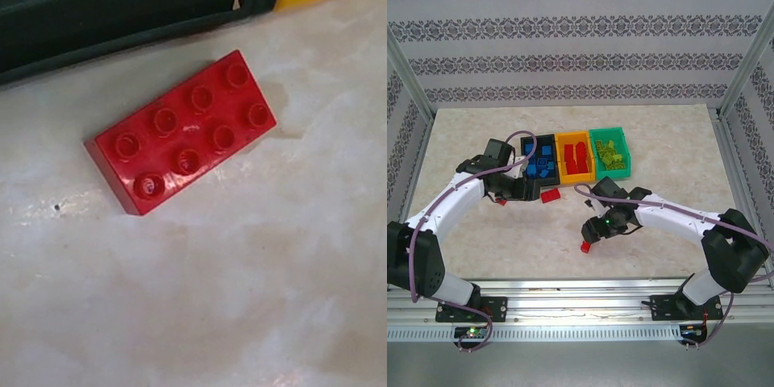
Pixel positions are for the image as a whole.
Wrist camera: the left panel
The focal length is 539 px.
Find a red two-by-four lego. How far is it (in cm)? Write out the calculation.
Position in the image: (183, 131)
Edges: (160, 96), (208, 171)
Size in pixels = sqrt((208 - 160)^2 + (171 - 96)^2) = 89 px
Real size: about 3.1 cm
Distance = focal length * real size / size in pixels = 539 * 3.1 / 89 = 18.8 cm
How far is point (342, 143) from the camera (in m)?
0.235
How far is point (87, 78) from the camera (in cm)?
19.6
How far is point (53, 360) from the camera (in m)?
0.202
